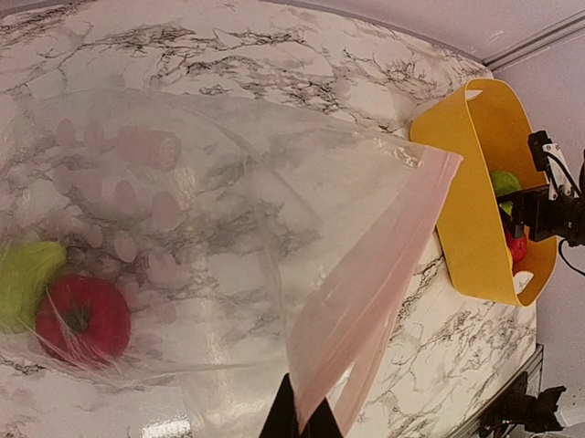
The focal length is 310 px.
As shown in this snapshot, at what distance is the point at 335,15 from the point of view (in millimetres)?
385

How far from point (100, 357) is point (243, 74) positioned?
324 millimetres

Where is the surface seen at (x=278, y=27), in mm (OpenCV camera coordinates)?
(-26, -254, 341)

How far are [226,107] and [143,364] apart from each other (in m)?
0.270

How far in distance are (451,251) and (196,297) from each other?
0.329 metres

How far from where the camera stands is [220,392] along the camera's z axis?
0.881ft

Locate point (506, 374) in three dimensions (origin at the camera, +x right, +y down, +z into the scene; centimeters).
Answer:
(43.7, 31.4, 49.3)

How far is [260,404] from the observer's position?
284 mm

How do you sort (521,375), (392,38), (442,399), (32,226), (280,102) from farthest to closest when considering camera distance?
(521,375) → (392,38) → (442,399) → (280,102) → (32,226)

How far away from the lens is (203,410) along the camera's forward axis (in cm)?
25.9

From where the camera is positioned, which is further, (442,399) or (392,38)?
(392,38)

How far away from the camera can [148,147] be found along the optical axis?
0.872ft

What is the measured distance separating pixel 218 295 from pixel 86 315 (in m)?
0.125

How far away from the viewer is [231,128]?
303 mm

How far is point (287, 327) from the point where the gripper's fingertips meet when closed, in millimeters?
217

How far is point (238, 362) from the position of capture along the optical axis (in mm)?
281

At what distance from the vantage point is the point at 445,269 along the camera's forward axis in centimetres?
41.7

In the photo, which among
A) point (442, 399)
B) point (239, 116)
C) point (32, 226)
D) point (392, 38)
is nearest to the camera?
point (32, 226)

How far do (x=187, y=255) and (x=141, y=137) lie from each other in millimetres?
124

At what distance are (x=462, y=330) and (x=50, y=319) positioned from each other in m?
0.534

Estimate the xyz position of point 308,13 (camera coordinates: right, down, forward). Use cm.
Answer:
(1.4, -29.8, 36.4)

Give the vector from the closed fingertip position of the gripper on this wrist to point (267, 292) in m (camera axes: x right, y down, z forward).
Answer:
(-0.032, 0.014, 0.208)

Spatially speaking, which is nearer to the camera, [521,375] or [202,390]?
[202,390]

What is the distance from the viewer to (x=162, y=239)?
0.867 feet

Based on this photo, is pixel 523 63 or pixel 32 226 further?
pixel 523 63

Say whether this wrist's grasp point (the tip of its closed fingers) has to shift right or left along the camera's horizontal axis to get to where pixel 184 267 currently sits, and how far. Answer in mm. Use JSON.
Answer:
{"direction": "left", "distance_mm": 106}

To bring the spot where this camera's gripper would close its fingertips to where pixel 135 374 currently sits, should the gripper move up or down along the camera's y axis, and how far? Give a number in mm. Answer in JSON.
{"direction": "down", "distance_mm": 87}
